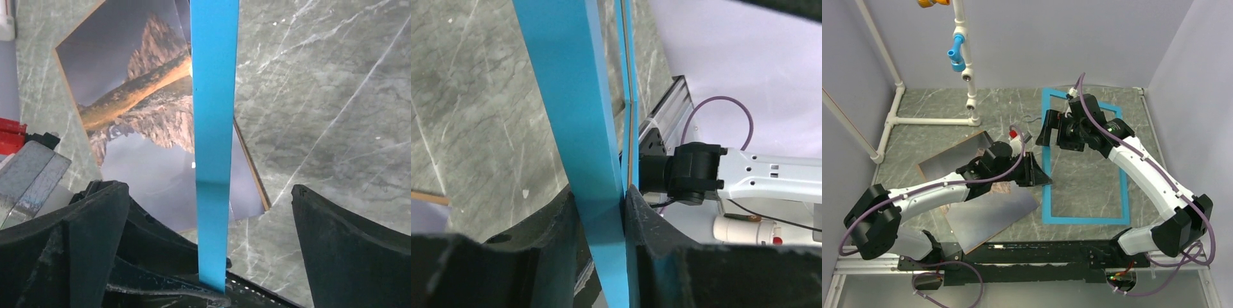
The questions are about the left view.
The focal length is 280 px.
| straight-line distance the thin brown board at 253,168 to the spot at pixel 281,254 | 12.7 cm |
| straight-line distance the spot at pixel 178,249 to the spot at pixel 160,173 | 26.0 cm |
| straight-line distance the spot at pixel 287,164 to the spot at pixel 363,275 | 29.3 cm |
